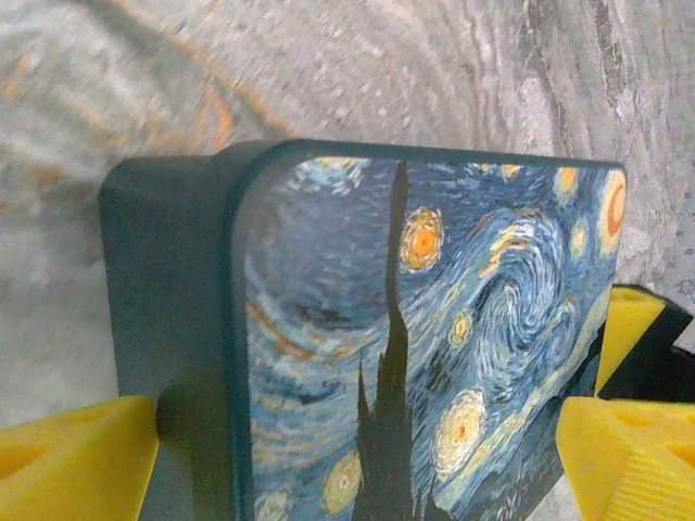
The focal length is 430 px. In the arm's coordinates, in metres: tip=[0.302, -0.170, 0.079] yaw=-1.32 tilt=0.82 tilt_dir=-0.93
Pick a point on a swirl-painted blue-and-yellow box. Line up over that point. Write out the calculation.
Swirl-painted blue-and-yellow box: at (361, 326)
Spot straight below the gripper: (358, 421)
Gap right in the image ≈ -0.007 m
Gap up in the image ≈ 0.026 m
Image right, in the arm's axes = (cos(yaw), sin(yaw)) = (cos(-1.32), sin(-1.32)) = (0.248, -0.969)
Image up, in the arm's axes = (-sin(yaw), cos(yaw)) = (0.969, 0.248)
Move = gap right · image right + gap up · image up = -0.007 · (0.248, -0.969) + 0.026 · (0.969, 0.248) = (0.023, 0.013) m
Target = tip + move = (0.302, -0.170) + (0.023, 0.013) = (0.325, -0.157) m
Length of the move = √(0.023² + 0.013²) = 0.026 m
Lined up to begin with (within 0.02 m)? 0.026 ≥ 0.02, so no
